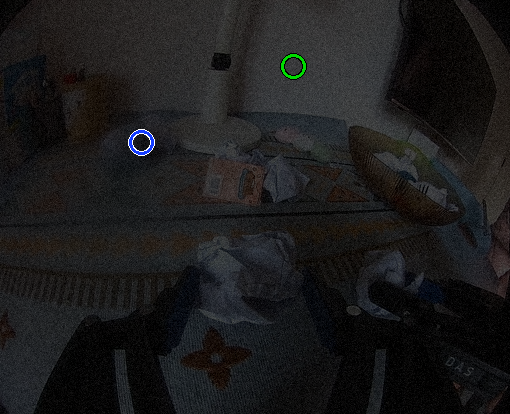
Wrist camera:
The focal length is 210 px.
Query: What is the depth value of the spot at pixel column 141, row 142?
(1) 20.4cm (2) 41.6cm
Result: (1)
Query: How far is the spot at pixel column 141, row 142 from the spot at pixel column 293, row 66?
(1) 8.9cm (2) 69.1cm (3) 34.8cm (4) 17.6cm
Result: (3)
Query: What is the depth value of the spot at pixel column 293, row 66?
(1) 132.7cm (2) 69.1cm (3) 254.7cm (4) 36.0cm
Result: (4)
